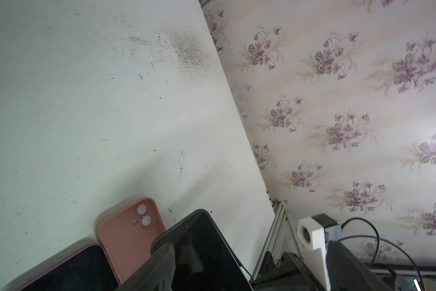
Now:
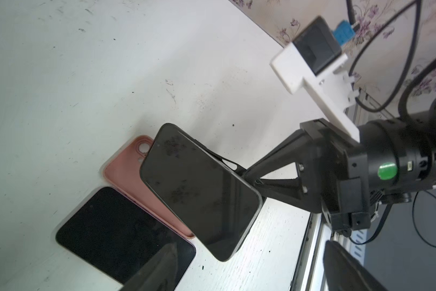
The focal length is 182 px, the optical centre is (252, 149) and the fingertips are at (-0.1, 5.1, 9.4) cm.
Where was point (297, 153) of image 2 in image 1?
[295, 286]
